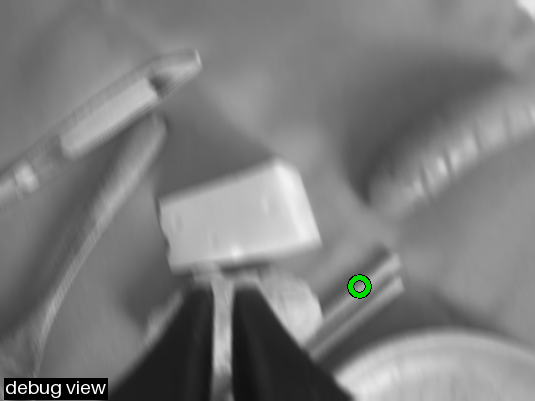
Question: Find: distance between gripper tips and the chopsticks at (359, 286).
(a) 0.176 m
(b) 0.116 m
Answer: (b) 0.116 m

